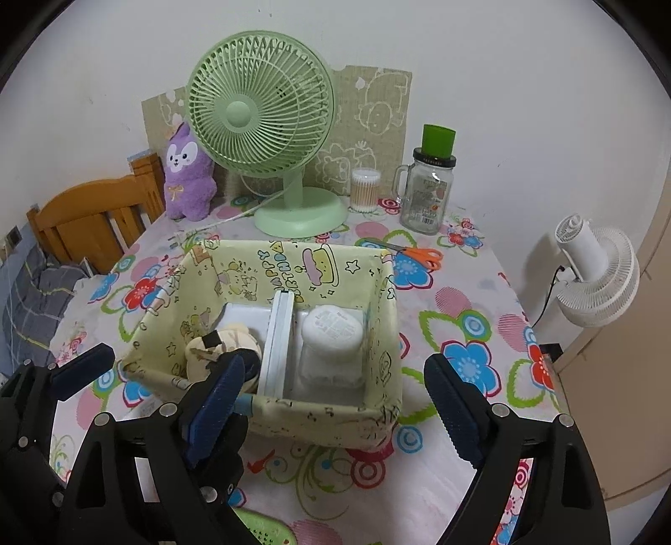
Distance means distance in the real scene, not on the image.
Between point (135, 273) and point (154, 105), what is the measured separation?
40.1 cm

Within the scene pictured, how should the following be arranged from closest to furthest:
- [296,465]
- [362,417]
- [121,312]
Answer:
[362,417] < [296,465] < [121,312]

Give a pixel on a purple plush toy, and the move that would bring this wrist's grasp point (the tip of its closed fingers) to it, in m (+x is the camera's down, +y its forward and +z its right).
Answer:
(187, 180), offset (-0.249, 0.290, -0.289)

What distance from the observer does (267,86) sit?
21.8 cm

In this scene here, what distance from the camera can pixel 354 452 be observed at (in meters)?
0.191

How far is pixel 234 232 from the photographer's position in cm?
43.3

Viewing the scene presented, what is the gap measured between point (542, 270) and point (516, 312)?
53.8 centimetres

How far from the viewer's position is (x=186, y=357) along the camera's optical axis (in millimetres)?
209

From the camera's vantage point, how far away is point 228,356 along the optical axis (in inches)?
4.00

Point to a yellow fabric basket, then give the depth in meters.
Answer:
[268,402], 0.130 meters

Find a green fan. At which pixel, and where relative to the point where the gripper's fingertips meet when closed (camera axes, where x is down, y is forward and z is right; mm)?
(268, 125), offset (-227, 126, -78)

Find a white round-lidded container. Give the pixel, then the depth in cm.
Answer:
[334,331], 21.3 cm

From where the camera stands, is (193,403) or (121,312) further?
(121,312)

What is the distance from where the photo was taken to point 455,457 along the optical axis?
7.10 inches

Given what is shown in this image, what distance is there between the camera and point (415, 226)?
0.423 meters

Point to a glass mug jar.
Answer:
(428,188)

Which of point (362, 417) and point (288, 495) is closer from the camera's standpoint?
point (362, 417)

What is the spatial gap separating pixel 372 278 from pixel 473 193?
0.440 m

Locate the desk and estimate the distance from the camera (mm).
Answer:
[469,302], 318 mm

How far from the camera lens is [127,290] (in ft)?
1.073

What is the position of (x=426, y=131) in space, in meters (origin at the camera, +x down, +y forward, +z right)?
(-0.239, 0.326, 0.143)

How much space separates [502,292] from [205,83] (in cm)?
51.1

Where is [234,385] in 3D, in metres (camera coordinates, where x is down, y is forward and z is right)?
(0.040, 0.094, -0.040)
